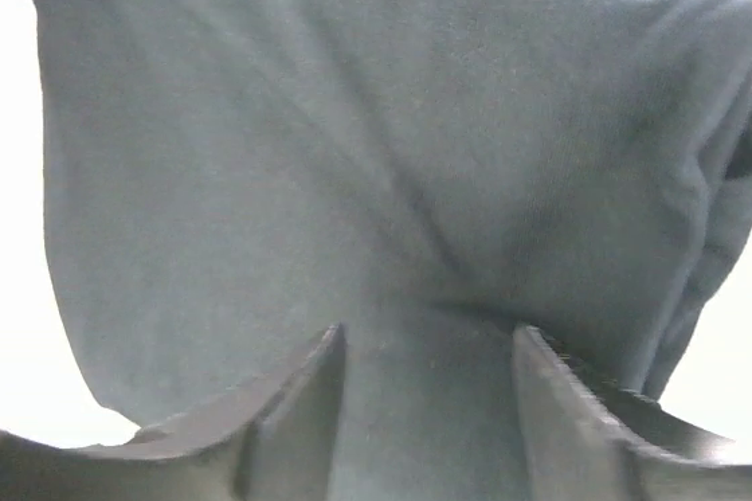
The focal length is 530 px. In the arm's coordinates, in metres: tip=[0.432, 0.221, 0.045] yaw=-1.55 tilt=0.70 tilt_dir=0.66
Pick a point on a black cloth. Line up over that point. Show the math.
Black cloth: pixel (434, 145)
Going straight down, the gripper lands at: (436, 332)
Offset right in the picture ≈ 0.001 m
Offset up in the picture ≈ 0.052 m
Picture right, in the arm's axes = (cos(yaw), sin(yaw)) = (cos(-1.55), sin(-1.55)) = (0.021, -1.000)
Picture up, in the arm's axes = (-sin(yaw), cos(yaw)) = (1.000, 0.021)
Move = offset right * picture right + offset up * picture up = 0.001 * (0.021, -1.000) + 0.052 * (1.000, 0.021) = (0.052, 0.000) m
Goal = tip + move = (0.432, 0.221) + (0.052, 0.000) = (0.484, 0.221) m
Length of the move = sqrt(0.052^2 + 0.000^2) = 0.052 m
Lined up before the move (within 0.02 m)? 0.052 >= 0.02, so no
